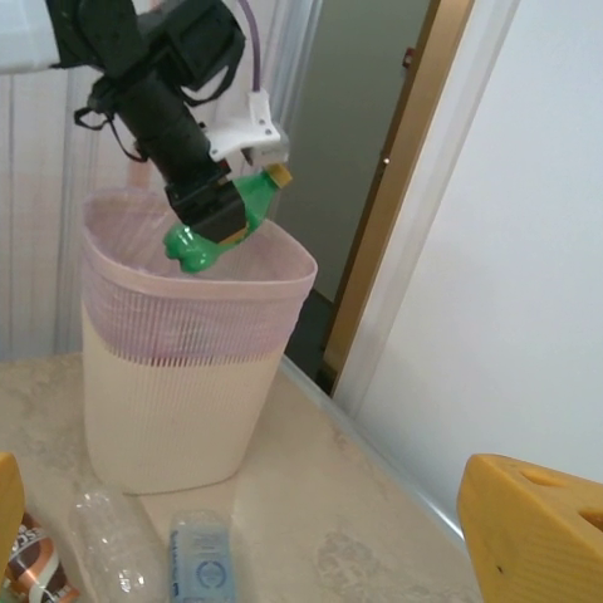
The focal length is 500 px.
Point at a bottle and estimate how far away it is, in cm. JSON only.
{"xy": [199, 533], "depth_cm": 50.2}
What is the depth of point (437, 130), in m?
0.719
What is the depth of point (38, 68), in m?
0.355
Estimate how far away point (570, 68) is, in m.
0.567
